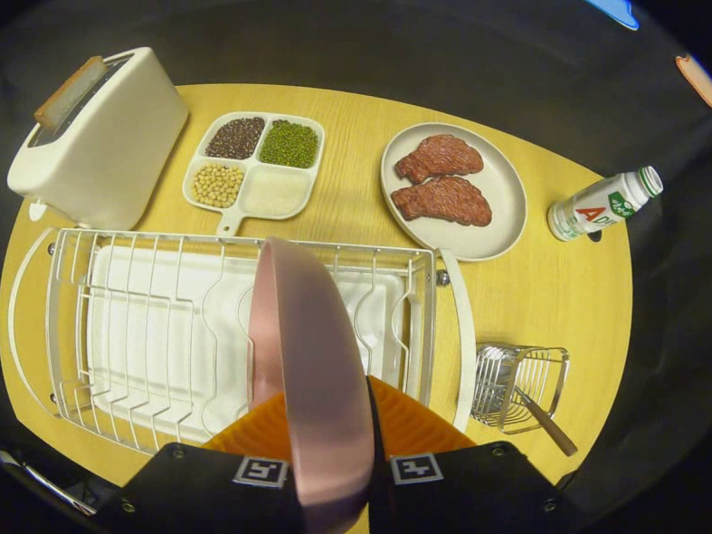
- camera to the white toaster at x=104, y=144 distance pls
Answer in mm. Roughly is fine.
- 182 millimetres
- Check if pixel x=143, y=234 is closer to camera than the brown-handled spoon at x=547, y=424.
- no
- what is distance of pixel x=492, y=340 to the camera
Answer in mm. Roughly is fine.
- 331 millimetres
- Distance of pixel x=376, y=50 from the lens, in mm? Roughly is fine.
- 305 millimetres
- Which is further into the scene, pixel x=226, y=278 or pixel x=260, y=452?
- pixel x=226, y=278
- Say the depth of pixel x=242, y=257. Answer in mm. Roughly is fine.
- 312 millimetres
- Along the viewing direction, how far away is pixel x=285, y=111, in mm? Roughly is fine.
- 376 millimetres
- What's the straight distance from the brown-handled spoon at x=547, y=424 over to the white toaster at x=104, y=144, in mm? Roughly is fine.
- 526 millimetres
